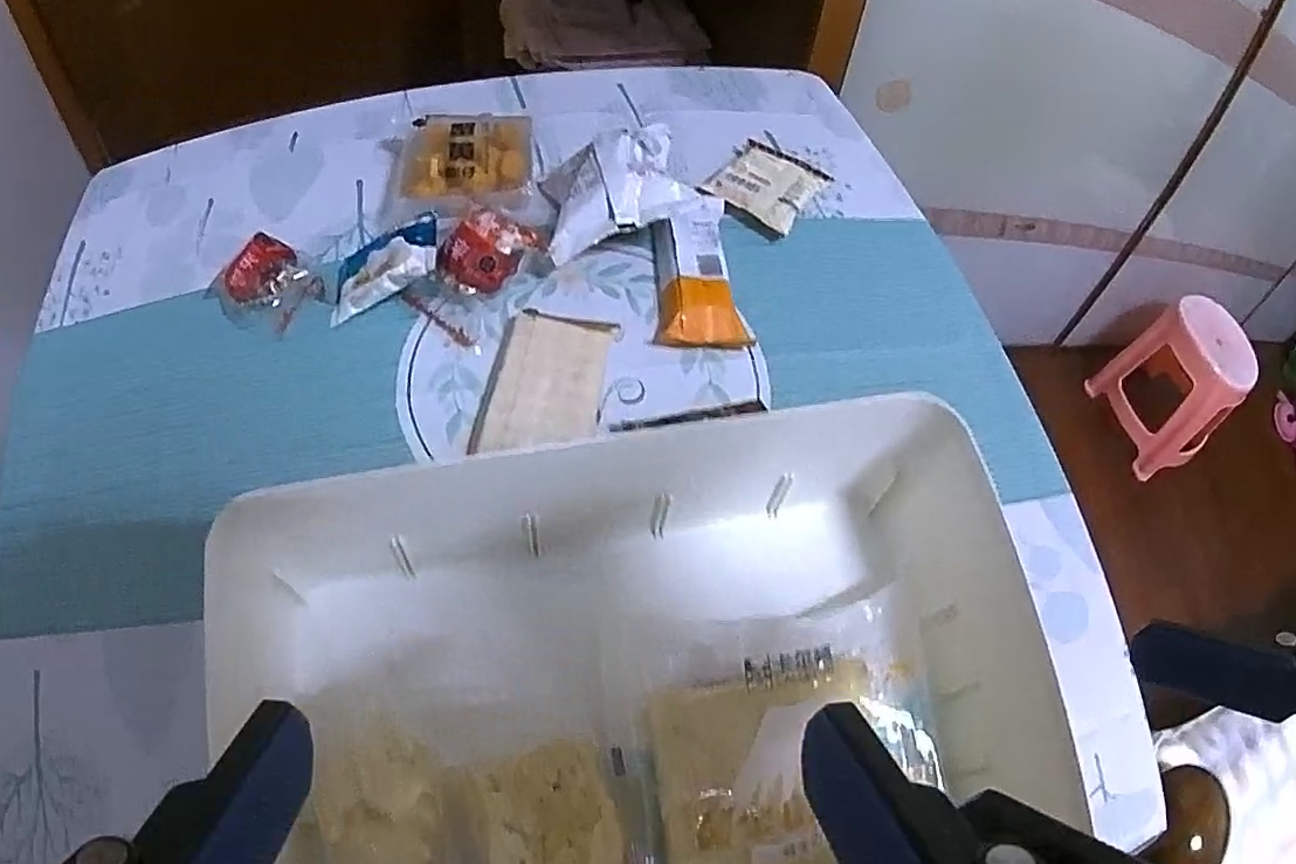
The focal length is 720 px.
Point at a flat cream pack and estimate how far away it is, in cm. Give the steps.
Pixel: (549, 380)
Opposite edges: (490, 377), (600, 401)
Size in the image = √((600 - 490)² + (401 - 377)²) = 113 px
Physical size ≈ 6.0 cm
Depth = focal length × physical size / size in the image = 720 × 6.0 / 113 = 38.2 cm
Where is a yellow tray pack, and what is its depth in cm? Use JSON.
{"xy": [463, 158], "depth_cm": 41.4}
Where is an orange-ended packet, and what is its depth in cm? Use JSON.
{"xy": [701, 292], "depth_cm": 39.1}
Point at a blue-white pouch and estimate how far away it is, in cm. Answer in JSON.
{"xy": [385, 269], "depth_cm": 38.1}
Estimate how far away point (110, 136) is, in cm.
117.6
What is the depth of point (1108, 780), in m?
0.285
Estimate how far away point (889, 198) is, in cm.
46.0
